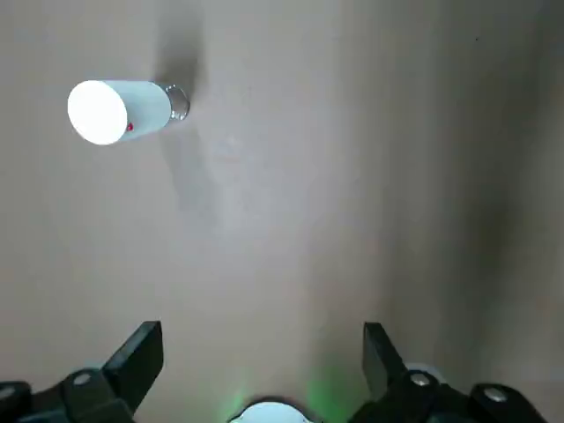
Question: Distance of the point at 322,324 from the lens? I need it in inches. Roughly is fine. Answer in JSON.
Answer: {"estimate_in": 24}

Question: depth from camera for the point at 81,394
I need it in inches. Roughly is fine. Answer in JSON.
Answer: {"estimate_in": 4}

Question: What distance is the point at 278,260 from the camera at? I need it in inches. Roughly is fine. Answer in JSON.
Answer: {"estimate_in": 22}

